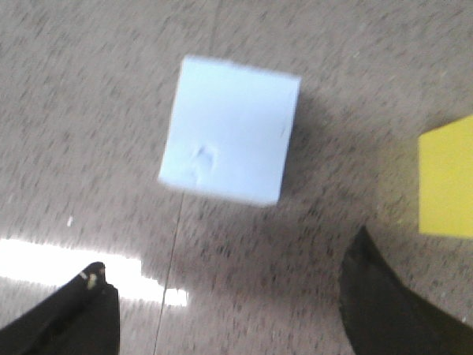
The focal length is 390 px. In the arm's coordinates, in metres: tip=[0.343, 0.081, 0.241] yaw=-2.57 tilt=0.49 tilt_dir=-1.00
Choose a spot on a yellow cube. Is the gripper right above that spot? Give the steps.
Yellow cube: pixel (445, 147)
Where the gripper would land: (227, 258)
Error right in the picture ~ 0.126 m
Error up in the picture ~ 0.061 m
Picture right, in the arm's axes = (cos(yaw), sin(yaw)) = (cos(-2.57), sin(-2.57)) = (-0.841, -0.541)
Picture up, in the arm's axes = (-sin(yaw), cos(yaw)) = (0.541, -0.841)
Move = error right * picture right + error up * picture up = 0.126 * (-0.841, -0.541) + 0.061 * (0.541, -0.841) = (-0.073, -0.119) m
New position = tip + move = (0.343, 0.081) + (-0.073, -0.119) = (0.270, -0.038) m
Distance to move = sqrt((-0.073)**2 + (-0.119)**2) = 0.140 m
Lined up (within 0.02 m)? 0.140 >= 0.02, so no
